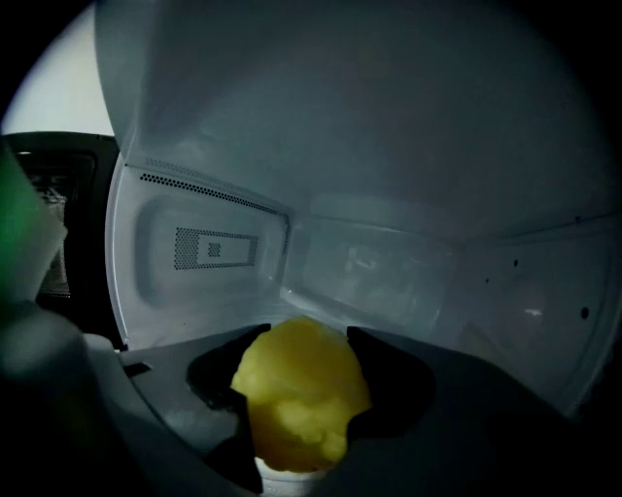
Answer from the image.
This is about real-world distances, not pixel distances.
pixel (190,259) → pixel (276,282) length - 16 cm
real distance pixel (350,316) to pixel (222,200) - 26 cm
pixel (190,259) camera range - 17 cm
depth of pixel (216,273) - 20 cm
pixel (201,215) vs pixel (350,316) closest - pixel (201,215)
pixel (262,283) z distance from camera - 26 cm
distance from camera to pixel (222,200) - 17 cm
